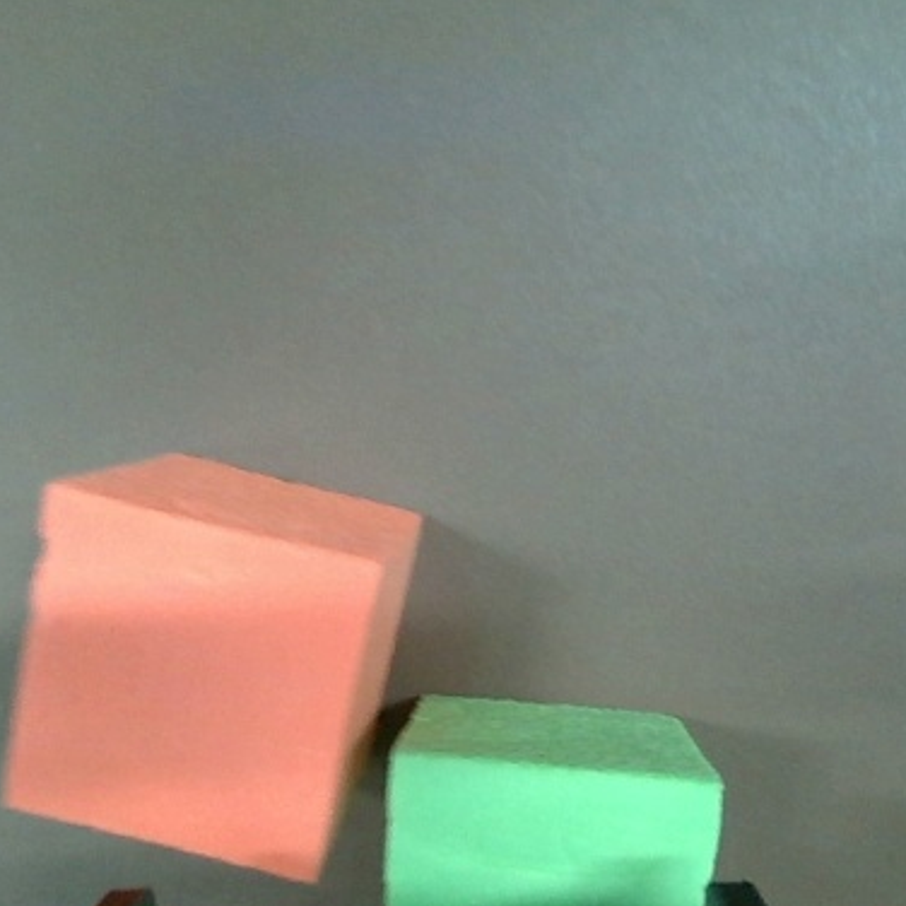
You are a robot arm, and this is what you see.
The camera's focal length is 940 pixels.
Measuring in pixels up from the bottom edge of the photo, is the orange block at (210, 642) at a greater height than the green block at (552, 827)?
yes

For an observer opposite the camera and looking at it, does the green block at (552, 827) appear to the right of the orange block at (210, 642)?
no

Would it be wrong to deny that the green block at (552, 827) is to the right of the orange block at (210, 642), from the camera's perspective?
yes

